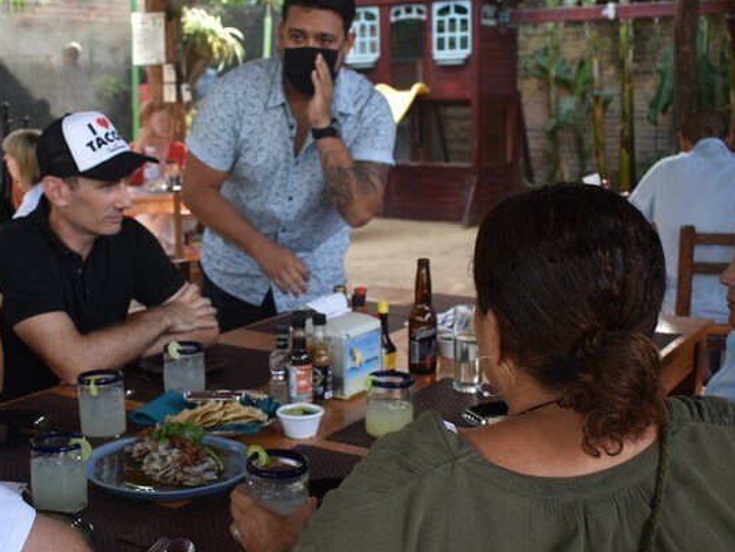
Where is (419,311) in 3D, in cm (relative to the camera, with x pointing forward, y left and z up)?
(288, -14, -10)

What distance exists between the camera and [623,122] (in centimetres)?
1159

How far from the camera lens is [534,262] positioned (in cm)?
133

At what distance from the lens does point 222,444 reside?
7.06 feet

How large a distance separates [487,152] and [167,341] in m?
10.6

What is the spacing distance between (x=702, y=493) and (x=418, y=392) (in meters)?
1.38

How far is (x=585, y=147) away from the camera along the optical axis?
13.4 meters

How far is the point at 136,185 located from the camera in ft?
25.7

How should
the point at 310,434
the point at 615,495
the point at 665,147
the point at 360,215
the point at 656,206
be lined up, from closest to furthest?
the point at 615,495 → the point at 310,434 → the point at 360,215 → the point at 656,206 → the point at 665,147

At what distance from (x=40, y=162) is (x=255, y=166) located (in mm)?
847

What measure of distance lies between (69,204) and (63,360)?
0.49 m

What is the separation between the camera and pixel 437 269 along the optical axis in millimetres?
9804

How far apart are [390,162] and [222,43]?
8.90m

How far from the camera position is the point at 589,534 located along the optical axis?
1305 millimetres

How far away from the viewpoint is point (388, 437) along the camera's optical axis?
140 cm

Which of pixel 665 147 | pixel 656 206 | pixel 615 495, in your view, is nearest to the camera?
pixel 615 495

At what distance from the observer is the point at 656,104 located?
1258cm

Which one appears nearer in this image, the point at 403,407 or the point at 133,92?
the point at 403,407

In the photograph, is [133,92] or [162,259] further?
[133,92]

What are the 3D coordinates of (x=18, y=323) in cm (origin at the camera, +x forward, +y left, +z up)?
(277, 95, -13)

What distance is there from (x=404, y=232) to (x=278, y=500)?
34.8 feet

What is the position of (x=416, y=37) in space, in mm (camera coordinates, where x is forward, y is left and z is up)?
(12932, -603, 2937)

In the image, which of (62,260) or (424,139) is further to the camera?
(424,139)
